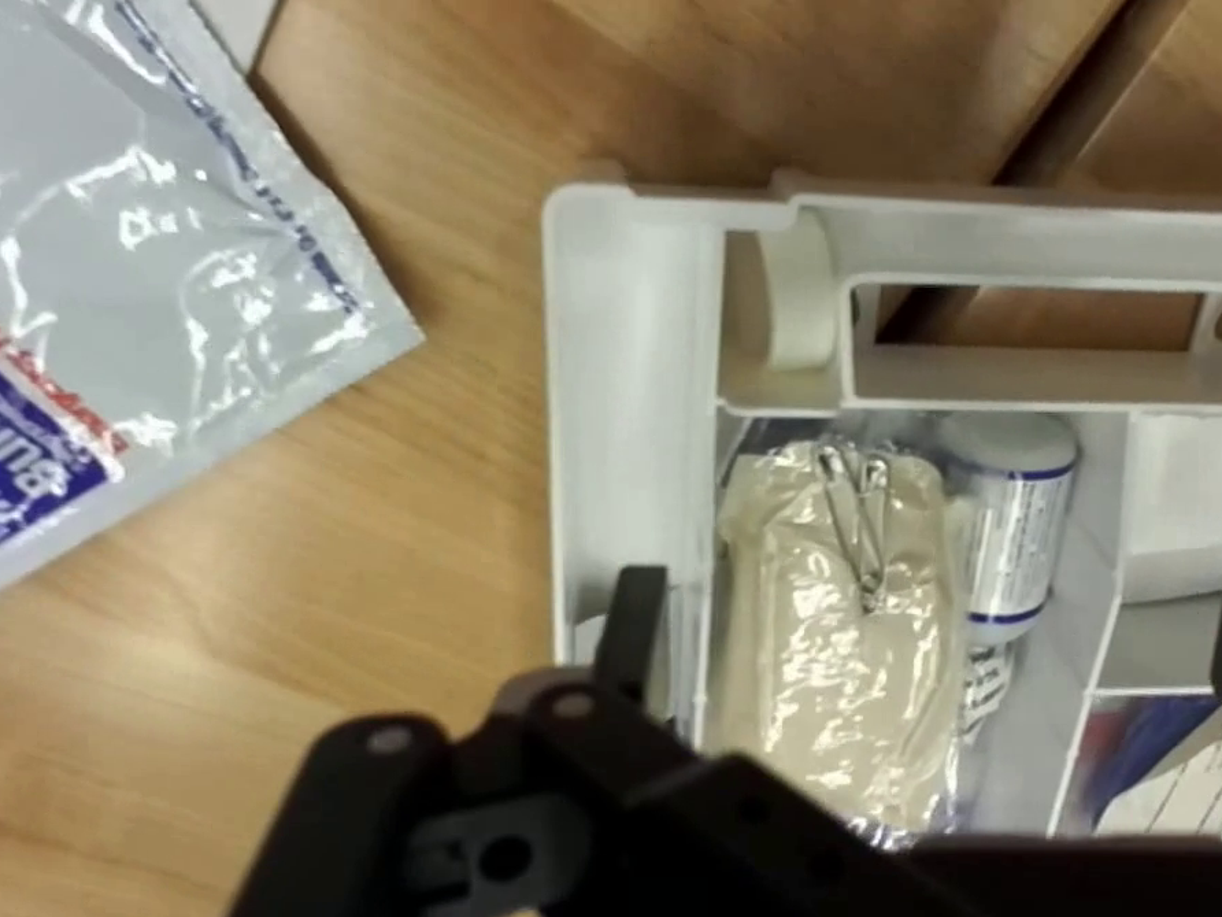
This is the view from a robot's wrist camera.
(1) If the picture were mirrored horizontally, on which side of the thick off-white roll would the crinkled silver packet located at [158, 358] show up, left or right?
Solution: right
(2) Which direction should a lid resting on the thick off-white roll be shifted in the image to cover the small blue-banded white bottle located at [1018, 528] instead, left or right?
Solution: right
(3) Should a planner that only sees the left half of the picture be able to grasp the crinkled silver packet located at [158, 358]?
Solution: yes
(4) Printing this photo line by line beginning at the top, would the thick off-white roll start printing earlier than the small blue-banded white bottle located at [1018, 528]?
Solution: yes
